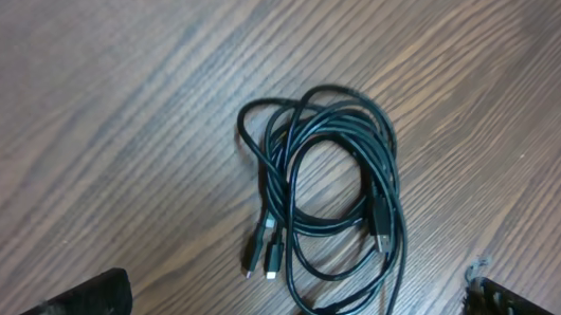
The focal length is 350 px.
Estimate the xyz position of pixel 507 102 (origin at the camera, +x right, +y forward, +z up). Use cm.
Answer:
(20.3, 29.4, 5.0)

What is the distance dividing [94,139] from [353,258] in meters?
0.210

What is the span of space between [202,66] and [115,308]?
0.661 feet

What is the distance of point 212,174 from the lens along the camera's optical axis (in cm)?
25.7

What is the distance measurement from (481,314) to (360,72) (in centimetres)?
22.2

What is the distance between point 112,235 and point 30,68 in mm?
126

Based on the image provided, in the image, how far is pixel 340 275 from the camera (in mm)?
260

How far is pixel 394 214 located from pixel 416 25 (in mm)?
160

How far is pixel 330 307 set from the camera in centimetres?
26.0

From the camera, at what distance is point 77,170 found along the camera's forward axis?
245 mm

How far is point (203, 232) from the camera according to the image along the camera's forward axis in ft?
0.835

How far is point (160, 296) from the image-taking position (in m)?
0.248

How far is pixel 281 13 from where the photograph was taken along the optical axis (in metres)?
0.270

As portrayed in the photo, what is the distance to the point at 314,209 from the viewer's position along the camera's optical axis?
0.266m

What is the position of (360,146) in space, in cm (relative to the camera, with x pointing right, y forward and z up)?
(5.9, 25.1, 0.8)

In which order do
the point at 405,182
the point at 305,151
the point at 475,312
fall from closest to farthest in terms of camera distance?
the point at 475,312 < the point at 305,151 < the point at 405,182

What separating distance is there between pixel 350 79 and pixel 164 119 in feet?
0.478

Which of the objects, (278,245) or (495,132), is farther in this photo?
(495,132)

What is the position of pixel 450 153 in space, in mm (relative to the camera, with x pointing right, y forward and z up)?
(145, 284, 3)

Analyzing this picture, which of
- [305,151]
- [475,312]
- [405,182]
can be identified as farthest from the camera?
[405,182]

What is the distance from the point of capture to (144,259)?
24.8 cm

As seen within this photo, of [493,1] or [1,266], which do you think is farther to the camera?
[493,1]

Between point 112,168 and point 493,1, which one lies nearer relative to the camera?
point 112,168
